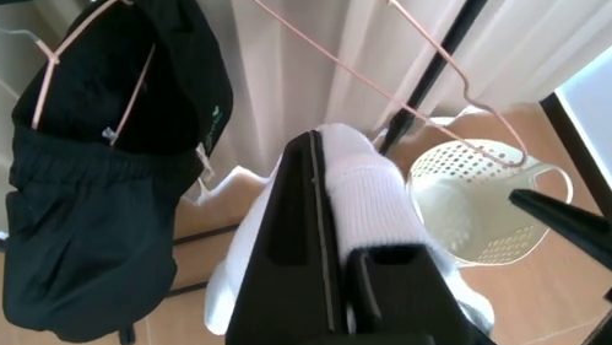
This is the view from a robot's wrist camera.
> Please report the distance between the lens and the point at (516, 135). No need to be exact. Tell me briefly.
Somewhere near 162 centimeters.
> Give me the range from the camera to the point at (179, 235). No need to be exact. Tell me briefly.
Roughly 138 centimeters.
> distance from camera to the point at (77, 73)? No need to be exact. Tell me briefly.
Somewhere near 42 centimeters.
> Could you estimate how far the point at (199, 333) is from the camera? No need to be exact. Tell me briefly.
I'd estimate 128 centimeters.
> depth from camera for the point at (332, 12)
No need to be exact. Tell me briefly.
77 centimeters from the camera.
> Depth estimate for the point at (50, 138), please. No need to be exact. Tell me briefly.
It's about 35 centimeters away.
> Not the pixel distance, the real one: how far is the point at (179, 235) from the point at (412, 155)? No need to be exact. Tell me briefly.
Estimated: 91 centimeters.
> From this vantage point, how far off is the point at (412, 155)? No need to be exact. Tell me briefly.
Approximately 156 centimeters.
